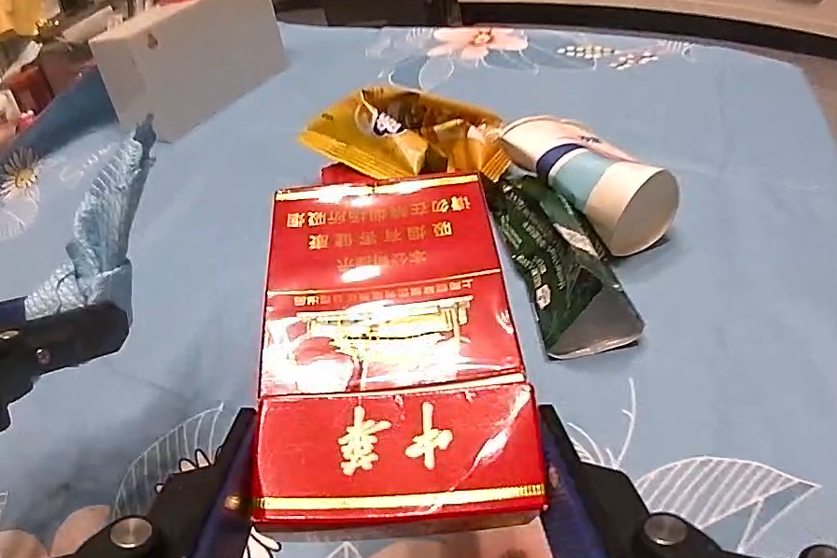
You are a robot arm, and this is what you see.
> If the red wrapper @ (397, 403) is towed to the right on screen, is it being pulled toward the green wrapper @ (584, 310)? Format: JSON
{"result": "yes"}
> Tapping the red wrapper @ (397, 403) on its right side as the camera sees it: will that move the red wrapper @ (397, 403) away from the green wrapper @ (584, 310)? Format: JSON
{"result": "yes"}
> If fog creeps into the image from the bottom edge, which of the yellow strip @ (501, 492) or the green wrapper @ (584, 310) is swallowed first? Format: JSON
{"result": "the yellow strip"}
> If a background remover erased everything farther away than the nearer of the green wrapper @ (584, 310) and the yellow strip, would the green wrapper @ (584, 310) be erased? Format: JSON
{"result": "yes"}
